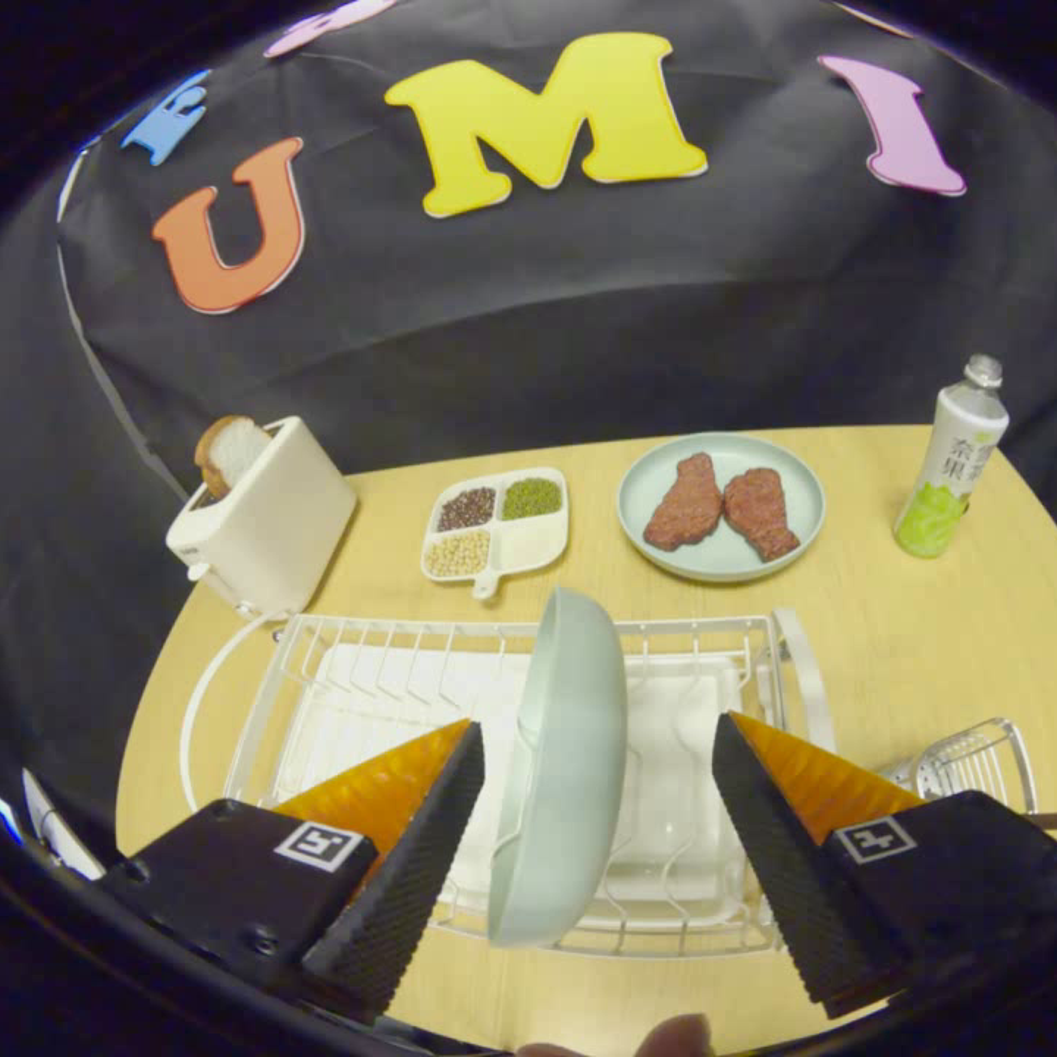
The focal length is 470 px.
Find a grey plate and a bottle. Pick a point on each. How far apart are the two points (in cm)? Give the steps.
Grey plate: pixel (718, 560), depth ≈ 42.5 cm
Bottle: pixel (972, 416), depth ≈ 25.5 cm
Gap in the image plane ≈ 21.0 cm
Depth gap = 42.5 - 25.5 = 17.0 cm
Total distance = √(gap in the image plane² + depth gap²) = √(21.0² + 17.0²) = 27.0 cm
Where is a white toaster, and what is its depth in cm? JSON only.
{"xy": [254, 540], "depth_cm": 36.7}
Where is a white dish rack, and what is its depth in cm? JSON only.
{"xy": [372, 680], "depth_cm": 36.2}
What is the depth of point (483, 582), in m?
0.428
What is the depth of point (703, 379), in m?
0.614
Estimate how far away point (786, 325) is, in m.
0.537
